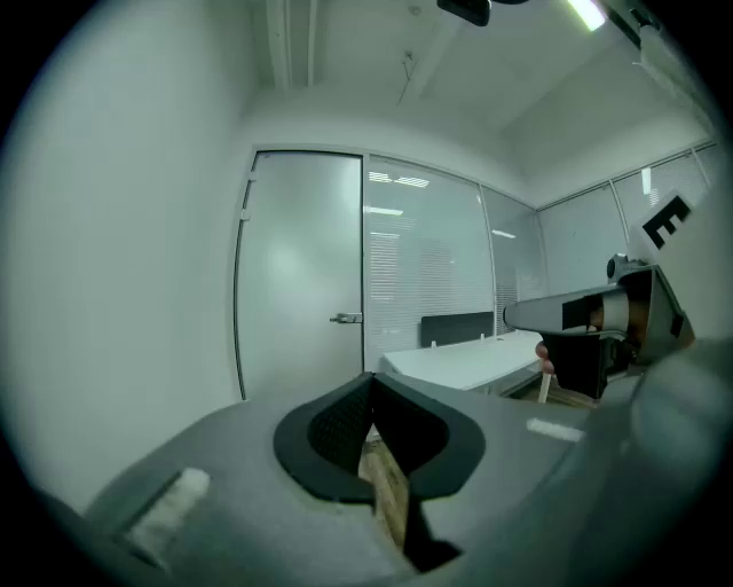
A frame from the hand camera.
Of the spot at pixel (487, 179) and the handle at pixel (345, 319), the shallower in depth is the handle at pixel (345, 319).
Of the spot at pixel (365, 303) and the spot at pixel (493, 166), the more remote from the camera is the spot at pixel (493, 166).
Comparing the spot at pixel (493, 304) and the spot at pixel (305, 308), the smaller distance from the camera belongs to the spot at pixel (305, 308).
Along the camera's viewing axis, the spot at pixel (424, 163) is 132 cm out.
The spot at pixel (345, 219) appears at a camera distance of 116 cm.
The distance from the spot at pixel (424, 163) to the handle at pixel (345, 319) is 151 cm.
